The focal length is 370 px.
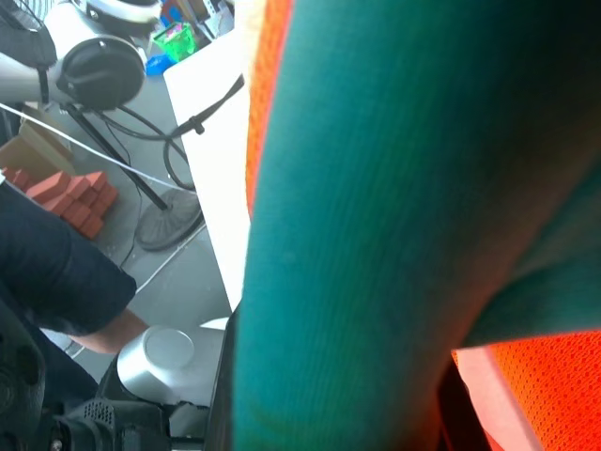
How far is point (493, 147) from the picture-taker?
0.177 feet

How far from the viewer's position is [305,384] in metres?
0.060

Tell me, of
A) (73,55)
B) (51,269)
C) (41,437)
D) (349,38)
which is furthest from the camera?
(51,269)

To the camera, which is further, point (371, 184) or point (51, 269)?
point (51, 269)

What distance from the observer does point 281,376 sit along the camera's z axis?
2.40 inches

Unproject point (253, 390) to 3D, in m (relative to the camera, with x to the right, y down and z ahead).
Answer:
(-0.007, 0.028, 0.063)

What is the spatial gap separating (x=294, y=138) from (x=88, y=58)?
338 mm

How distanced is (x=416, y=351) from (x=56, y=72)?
382mm

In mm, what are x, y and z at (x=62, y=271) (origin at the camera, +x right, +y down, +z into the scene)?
(-388, 77, 612)

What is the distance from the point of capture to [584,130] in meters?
0.054

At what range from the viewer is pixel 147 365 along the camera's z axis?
348 millimetres

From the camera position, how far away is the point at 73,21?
31.9cm

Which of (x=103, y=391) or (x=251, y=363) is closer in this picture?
(x=251, y=363)

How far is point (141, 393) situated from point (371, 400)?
13.56 inches

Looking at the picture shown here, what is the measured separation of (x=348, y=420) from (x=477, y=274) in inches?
1.28

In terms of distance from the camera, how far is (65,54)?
31.6cm

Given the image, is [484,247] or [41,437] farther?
[41,437]

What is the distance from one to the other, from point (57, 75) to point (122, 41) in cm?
7.4

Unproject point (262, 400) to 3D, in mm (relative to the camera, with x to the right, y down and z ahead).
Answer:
(-6, 30, 63)

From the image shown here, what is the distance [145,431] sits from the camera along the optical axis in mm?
296

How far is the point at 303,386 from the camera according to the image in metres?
0.060

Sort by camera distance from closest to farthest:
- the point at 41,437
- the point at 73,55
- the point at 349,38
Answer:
the point at 349,38 → the point at 41,437 → the point at 73,55

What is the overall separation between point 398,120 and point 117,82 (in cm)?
35.3
